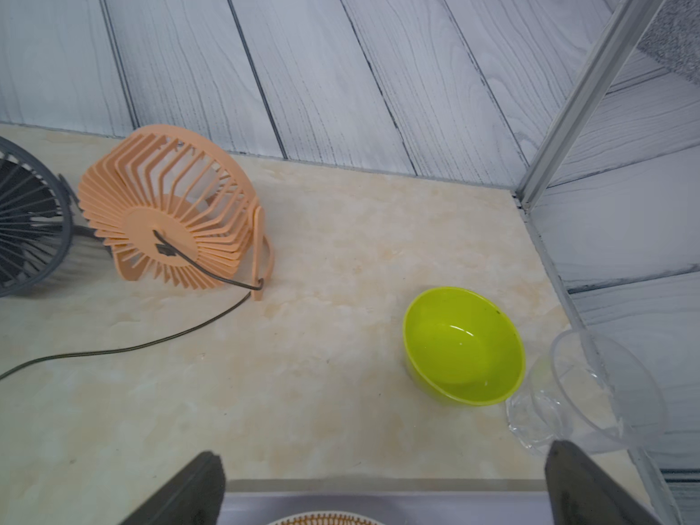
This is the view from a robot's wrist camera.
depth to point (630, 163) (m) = 0.367
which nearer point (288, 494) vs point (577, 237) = point (288, 494)
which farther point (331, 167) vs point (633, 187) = point (331, 167)
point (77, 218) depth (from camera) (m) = 0.352
